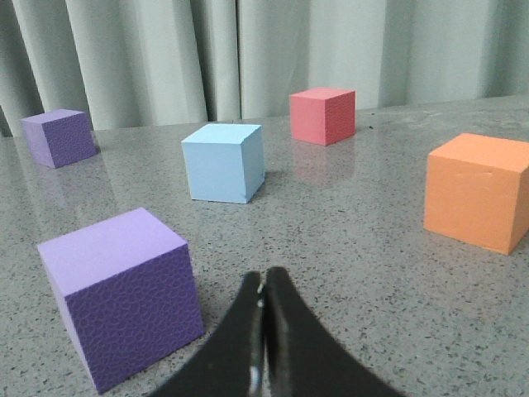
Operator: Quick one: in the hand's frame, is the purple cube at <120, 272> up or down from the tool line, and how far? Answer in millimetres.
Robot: The up/down offset of the purple cube at <120, 272> from the tool axis, in gripper coordinates, is 32 millimetres down.
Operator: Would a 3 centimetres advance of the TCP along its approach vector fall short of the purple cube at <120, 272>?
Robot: yes
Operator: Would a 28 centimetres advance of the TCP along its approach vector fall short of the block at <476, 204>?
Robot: no
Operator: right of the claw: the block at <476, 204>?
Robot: yes
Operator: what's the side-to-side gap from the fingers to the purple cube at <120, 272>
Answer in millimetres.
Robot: The horizontal offset in the image from the tool tip to the purple cube at <120, 272> is 69 millimetres left.
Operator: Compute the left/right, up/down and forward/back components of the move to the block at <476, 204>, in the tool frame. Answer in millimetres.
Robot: Using the gripper's own axes, the move from the fingertips to the block at <476, 204> is 141 millimetres right, 37 millimetres down and 160 millimetres forward.
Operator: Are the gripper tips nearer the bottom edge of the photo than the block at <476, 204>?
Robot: Yes.
